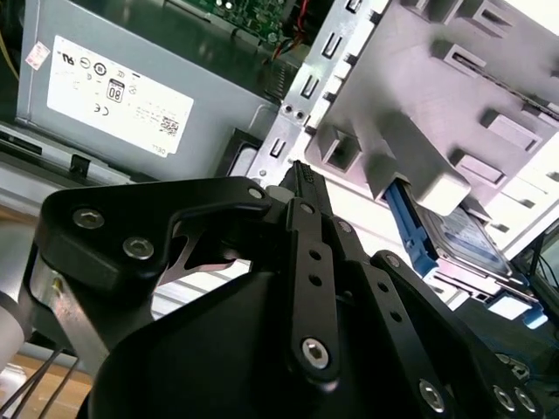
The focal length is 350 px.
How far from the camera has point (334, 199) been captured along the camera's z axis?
408 mm

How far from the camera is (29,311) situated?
8.7 centimetres

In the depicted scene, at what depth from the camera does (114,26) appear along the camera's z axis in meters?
0.177

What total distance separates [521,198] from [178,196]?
0.430 metres

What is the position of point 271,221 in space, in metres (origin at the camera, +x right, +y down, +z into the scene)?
(-0.002, 0.005, 0.117)

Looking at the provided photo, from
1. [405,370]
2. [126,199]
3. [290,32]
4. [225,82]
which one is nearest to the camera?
[405,370]

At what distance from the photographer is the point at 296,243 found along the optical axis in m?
0.099

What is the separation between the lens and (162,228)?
85 mm

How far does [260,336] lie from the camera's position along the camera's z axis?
2.89 inches

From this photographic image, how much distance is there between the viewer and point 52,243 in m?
0.073

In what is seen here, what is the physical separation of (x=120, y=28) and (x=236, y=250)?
142 millimetres

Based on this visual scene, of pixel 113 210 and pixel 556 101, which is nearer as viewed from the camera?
pixel 113 210

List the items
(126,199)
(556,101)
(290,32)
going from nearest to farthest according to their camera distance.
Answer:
(126,199) < (290,32) < (556,101)

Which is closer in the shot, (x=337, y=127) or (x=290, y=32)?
(x=290, y=32)

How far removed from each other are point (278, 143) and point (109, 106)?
100mm

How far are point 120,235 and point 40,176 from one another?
17.3 cm

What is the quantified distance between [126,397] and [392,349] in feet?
0.173

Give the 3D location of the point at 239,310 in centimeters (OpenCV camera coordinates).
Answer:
(-0.9, 2.3, 7.8)

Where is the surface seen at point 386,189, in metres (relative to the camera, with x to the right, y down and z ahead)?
(0.110, -0.017, 0.351)

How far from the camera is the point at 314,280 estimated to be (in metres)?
0.089

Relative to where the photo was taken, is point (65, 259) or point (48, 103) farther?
point (48, 103)

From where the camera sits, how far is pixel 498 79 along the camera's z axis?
30.6 centimetres

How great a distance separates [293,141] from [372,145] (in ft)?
0.643
